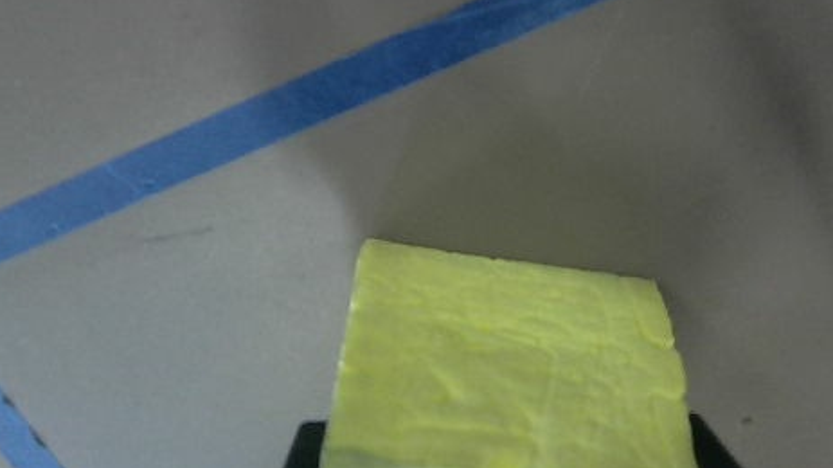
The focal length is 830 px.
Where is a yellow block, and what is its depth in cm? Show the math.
Position in the image: (510, 440)
Edges: (333, 410), (686, 410)
Apparent span = 686 - 333 = 353 px
Actual span ≈ 5.9 cm
Depth = focal length * actual span / apparent span = 830 * 5.9 / 353 = 13.9 cm
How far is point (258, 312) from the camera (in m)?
0.175
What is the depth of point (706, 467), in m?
0.132
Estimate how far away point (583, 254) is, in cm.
17.2
